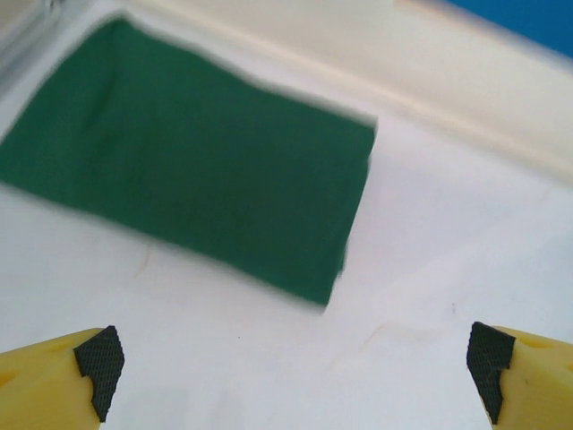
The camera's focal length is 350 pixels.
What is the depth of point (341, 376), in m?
0.30
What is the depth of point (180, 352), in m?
0.27
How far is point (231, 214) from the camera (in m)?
0.33
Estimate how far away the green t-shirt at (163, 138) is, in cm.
33.9
